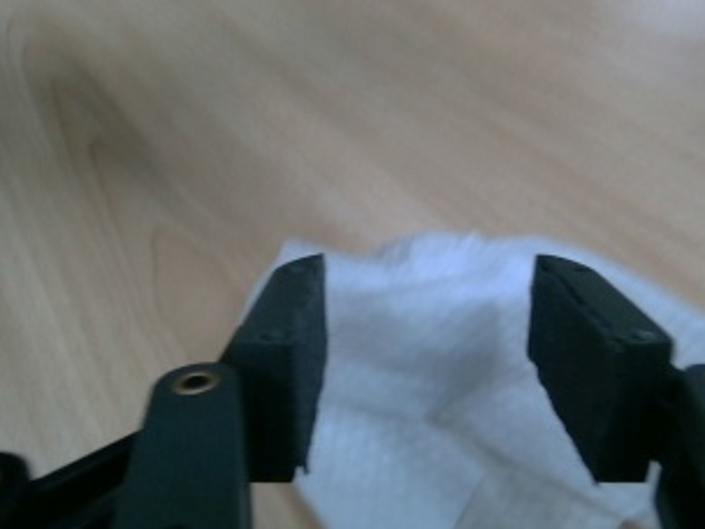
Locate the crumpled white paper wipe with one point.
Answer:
(444,370)

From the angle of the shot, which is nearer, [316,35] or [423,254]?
[423,254]

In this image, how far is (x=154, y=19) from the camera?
250 mm

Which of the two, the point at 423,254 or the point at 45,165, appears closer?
the point at 423,254

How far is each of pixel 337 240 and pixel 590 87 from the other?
4.83 inches

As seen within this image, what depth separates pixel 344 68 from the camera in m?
0.21

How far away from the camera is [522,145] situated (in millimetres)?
179

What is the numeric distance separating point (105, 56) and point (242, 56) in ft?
0.21

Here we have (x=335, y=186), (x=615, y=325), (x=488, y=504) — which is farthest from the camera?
(x=335, y=186)

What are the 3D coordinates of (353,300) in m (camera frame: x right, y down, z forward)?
(0.001, 0.010, 0.139)

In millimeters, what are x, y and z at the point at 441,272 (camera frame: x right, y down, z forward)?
(27, 2, 148)

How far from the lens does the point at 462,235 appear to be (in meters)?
0.16

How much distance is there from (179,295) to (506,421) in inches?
3.93

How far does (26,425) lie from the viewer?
5.37 inches

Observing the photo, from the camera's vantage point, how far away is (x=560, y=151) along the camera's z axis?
176 millimetres

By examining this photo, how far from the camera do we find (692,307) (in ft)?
0.45

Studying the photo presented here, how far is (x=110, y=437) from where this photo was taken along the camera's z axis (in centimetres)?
13.2

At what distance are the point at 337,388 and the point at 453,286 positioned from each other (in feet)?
0.14
